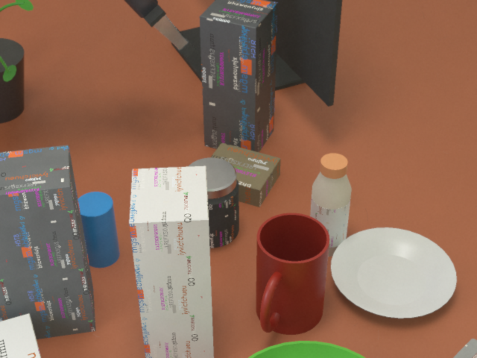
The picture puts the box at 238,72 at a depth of 104 centimeters.
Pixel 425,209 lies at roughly 104 centimeters from the camera.
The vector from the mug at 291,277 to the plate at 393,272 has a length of 18 centimeters.
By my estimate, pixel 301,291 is 84 centimeters from the camera.
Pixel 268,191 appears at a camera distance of 106 centimeters.
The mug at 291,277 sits 83 centimeters from the camera.
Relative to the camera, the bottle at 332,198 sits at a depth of 92 centimeters.
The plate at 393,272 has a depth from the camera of 95 centimeters.
